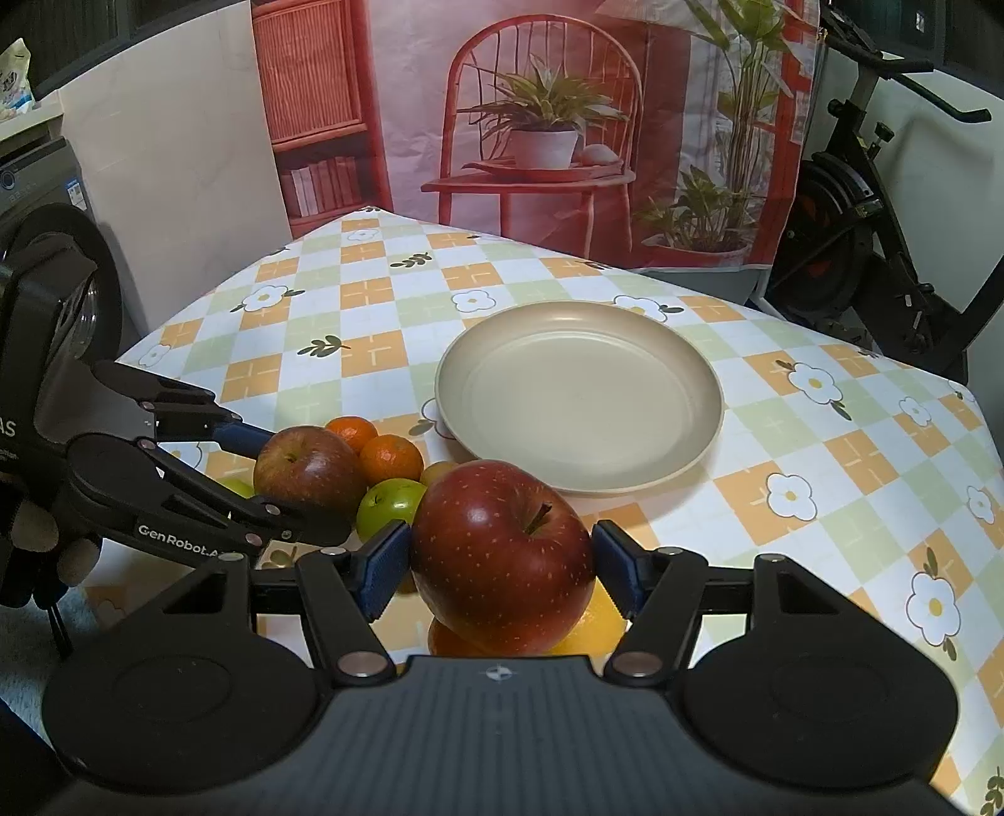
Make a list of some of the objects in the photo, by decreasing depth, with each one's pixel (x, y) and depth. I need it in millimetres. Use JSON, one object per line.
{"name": "black exercise bike", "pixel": [844, 268], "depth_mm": 951}
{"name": "beige round plate", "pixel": [583, 397], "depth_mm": 327}
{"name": "small orange fruit", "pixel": [357, 431], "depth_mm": 278}
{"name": "small orange fruit", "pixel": [384, 457], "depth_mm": 253}
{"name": "green apple", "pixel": [389, 500], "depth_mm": 220}

